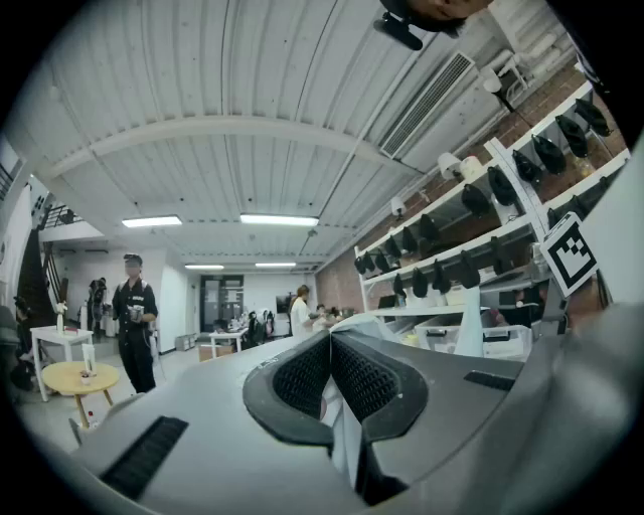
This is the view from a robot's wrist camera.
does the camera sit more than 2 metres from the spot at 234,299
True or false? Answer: True
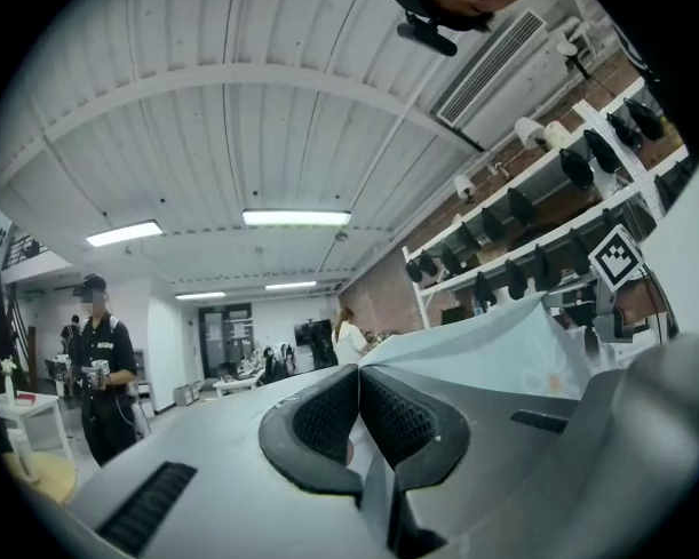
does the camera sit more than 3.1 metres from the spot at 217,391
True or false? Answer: False
